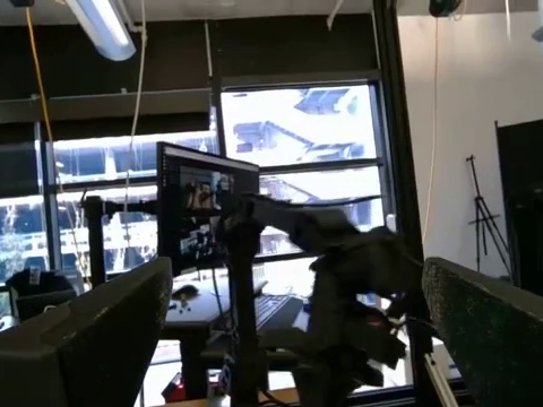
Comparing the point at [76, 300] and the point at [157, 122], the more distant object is the point at [157, 122].
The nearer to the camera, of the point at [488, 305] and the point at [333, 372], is the point at [488, 305].
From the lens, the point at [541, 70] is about 3.73 m away.
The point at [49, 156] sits 3.28 m from the camera.
